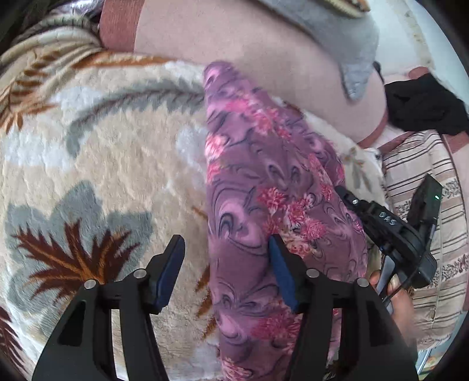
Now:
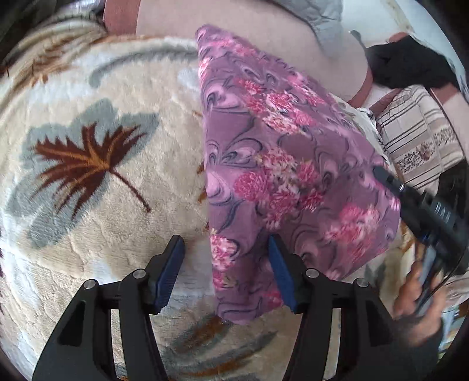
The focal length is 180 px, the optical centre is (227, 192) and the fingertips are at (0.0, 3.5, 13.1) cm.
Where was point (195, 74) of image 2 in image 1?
[198, 139]
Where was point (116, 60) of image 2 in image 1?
[101, 105]
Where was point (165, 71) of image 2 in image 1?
[160, 132]
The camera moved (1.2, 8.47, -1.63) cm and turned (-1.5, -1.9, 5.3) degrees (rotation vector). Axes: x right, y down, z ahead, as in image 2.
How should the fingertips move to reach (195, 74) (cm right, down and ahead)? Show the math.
Same point in image 1: (198, 139)
Lens distortion: too large to triangulate
Estimated depth ≈ 17.1 cm
Right of the camera ≈ -3.7 cm
Down from the camera ≈ -13.5 cm
Offset = (right, down, depth) − fingertips = (-3.7, -13.5, 17.1) − (0.0, 3.5, 13.1) = (-3.7, -17.0, 4.0) cm
Would closing now pinch that exact spot? no
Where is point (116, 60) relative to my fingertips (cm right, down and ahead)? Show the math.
Same point in image 1: (101, 105)
Lens distortion: too large to triangulate
Estimated depth ≈ 14.0 cm
Right of the camera ≈ -13.3 cm
Down from the camera ≈ -15.8 cm
Offset = (right, down, depth) − fingertips = (-13.3, -15.8, 14.0) − (0.0, 3.5, 13.1) = (-13.3, -19.3, 0.9) cm
Would closing now pinch that exact spot? no
